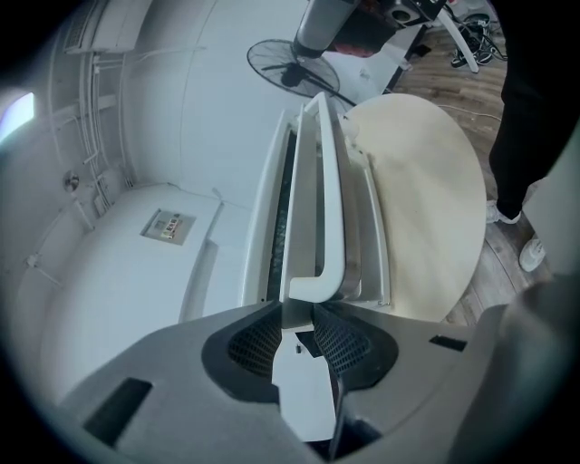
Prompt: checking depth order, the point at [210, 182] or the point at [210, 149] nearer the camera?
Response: Measured from the camera, the closer of the point at [210, 182] and the point at [210, 149] is the point at [210, 149].

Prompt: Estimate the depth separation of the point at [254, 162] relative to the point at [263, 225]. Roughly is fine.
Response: The front-to-back separation from the point at [263, 225] back to the point at [254, 162] is 1.4 m.

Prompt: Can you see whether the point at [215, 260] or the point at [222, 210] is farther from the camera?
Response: Between the point at [215, 260] and the point at [222, 210], the one lying at greater depth is the point at [222, 210].

